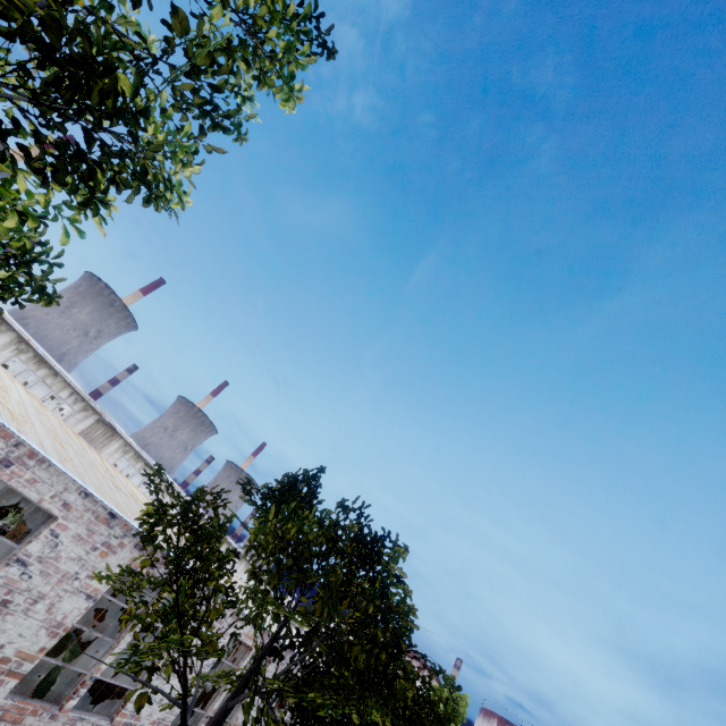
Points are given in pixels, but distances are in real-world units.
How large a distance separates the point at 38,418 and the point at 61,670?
6.69m

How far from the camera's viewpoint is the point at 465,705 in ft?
85.3

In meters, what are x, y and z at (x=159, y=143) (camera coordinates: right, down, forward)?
(-1.73, -1.86, 3.08)

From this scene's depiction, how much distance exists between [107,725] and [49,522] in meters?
6.90

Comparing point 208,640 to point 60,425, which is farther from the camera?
point 60,425

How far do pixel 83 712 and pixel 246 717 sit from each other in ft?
25.0

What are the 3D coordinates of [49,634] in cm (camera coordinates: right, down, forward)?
(-741, 641, 857)

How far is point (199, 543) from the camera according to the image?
6.39 meters

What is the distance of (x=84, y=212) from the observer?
14.6ft

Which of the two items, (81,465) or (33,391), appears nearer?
(81,465)

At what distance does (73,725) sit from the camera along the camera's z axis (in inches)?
372

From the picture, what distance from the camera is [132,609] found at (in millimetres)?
6723

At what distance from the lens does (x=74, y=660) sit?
989 cm

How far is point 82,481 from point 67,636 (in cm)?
529

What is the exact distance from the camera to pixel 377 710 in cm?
592

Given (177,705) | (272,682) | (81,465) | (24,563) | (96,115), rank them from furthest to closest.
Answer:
(81,465) → (24,563) → (177,705) → (272,682) → (96,115)

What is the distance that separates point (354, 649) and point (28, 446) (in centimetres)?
758

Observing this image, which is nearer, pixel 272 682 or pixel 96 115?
pixel 96 115

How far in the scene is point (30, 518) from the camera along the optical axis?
1062 centimetres

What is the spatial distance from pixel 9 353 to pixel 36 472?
22.7 meters

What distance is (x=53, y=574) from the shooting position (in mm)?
8391

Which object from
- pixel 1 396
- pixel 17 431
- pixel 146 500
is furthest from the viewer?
pixel 146 500

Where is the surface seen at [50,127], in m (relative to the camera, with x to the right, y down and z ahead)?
(-3.72, -2.80, 4.32)
